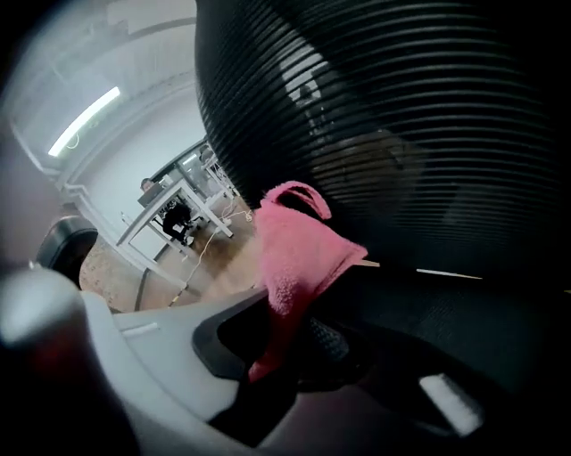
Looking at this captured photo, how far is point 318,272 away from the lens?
0.094 m

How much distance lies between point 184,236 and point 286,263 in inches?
104.69

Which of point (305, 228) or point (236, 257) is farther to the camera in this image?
point (236, 257)

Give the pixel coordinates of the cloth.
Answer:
(289, 255)

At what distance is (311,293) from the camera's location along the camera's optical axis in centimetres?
9.2

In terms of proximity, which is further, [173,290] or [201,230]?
[201,230]

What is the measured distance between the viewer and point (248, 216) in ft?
4.755

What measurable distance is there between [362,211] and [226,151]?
3.89 inches

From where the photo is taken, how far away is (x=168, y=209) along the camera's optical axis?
1.753 meters

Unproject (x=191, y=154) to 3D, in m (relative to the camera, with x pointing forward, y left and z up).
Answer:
(2.592, 2.237, 1.719)

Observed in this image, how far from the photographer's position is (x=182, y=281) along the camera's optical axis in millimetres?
1073

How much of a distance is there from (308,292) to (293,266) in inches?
0.88

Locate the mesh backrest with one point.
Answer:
(401, 115)

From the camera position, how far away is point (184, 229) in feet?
6.384

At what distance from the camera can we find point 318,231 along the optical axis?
0.100 meters

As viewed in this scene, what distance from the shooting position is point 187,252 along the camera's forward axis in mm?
1665

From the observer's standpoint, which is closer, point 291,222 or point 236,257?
point 291,222

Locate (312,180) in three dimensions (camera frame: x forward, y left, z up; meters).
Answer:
(0.073, -0.015, 0.026)

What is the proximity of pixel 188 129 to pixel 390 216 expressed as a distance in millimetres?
3963
